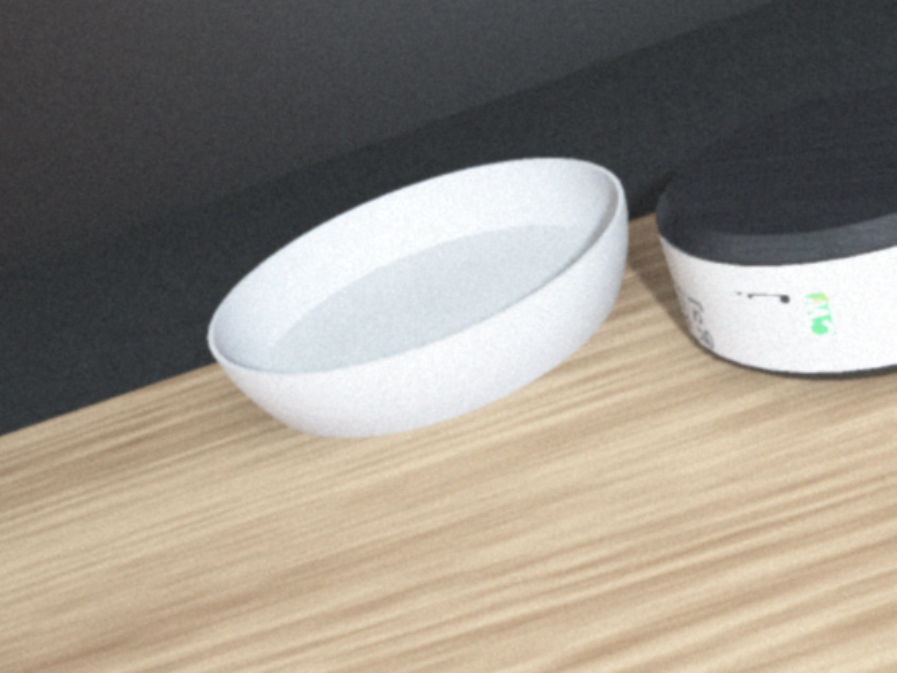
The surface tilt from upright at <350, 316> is 90 deg.
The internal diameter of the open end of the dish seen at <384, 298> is 11.8 centimetres.
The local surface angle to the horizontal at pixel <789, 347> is 90 deg.
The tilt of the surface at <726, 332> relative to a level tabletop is 90 deg.
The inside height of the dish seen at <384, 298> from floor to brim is 1.9 centimetres.
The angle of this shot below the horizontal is 25 deg.
